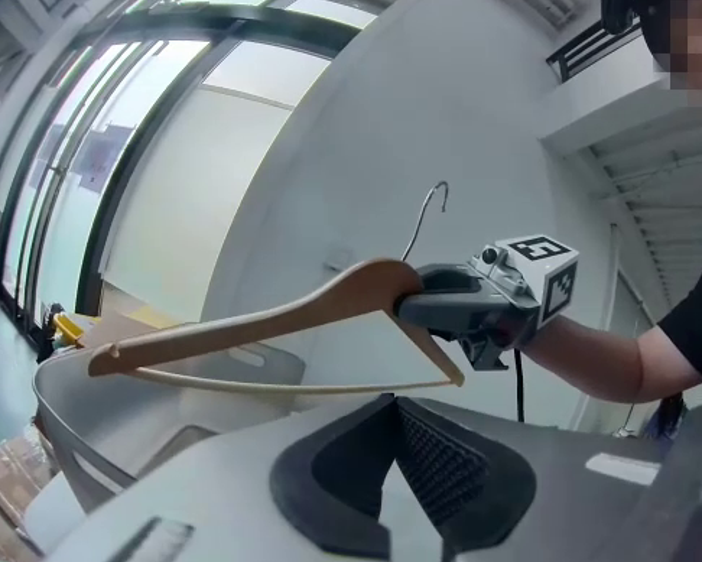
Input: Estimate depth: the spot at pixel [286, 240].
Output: It's roughly 73 centimeters from the lens.
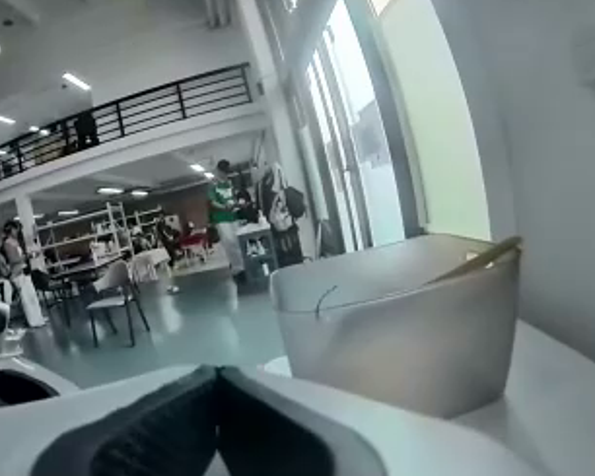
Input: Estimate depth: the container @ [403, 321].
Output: It's roughly 37 centimeters from the lens.
